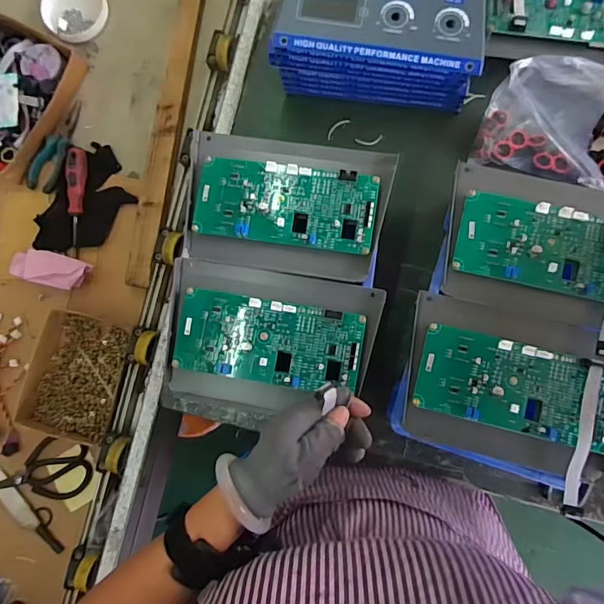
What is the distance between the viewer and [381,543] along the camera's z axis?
0.385 meters

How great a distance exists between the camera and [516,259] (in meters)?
0.459

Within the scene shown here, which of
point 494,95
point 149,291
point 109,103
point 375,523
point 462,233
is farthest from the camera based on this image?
point 109,103

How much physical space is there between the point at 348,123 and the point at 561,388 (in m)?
0.414

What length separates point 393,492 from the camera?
0.464 meters

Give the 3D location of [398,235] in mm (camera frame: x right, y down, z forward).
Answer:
(125, -85, 578)

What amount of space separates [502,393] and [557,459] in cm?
8.4

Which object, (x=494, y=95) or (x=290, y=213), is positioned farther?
(x=494, y=95)

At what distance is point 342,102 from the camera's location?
0.611 meters

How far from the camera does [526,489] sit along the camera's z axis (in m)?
0.529

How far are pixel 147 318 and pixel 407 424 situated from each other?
0.403m

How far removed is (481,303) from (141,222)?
0.489 m

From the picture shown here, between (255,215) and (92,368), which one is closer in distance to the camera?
(255,215)

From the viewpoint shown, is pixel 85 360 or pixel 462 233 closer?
pixel 462 233

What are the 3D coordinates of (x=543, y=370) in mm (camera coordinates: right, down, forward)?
(245, 70, 446)

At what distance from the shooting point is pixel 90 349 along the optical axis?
2.213 feet

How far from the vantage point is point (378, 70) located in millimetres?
515

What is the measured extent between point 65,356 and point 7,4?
22.74 inches

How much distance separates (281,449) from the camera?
35.8 cm

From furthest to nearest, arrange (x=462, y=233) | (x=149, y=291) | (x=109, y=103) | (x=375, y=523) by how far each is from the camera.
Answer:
(x=109, y=103) → (x=149, y=291) → (x=462, y=233) → (x=375, y=523)

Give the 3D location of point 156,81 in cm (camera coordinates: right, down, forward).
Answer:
(-23.0, -35.0, 72.5)

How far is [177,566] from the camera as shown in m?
0.348

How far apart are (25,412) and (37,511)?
14.3 cm
